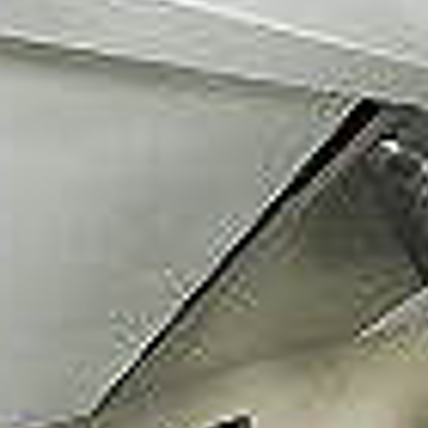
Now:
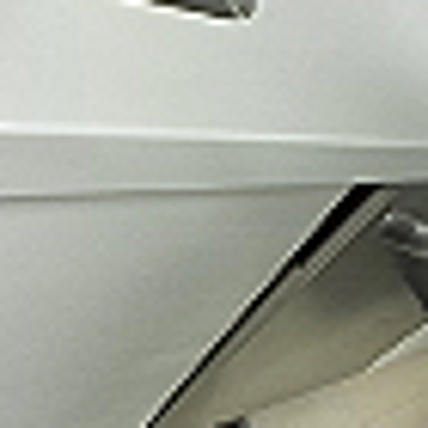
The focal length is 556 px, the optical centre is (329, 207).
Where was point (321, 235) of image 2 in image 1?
[322, 157]
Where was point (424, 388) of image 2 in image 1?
[416, 360]
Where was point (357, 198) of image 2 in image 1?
[363, 118]
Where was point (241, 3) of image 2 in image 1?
out of view
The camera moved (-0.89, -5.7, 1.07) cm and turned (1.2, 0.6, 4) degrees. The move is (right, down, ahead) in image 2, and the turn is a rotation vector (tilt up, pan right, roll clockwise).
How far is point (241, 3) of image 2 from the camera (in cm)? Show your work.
Same point in image 1: out of view, so can't triangulate
Depth ~ 41.0 cm
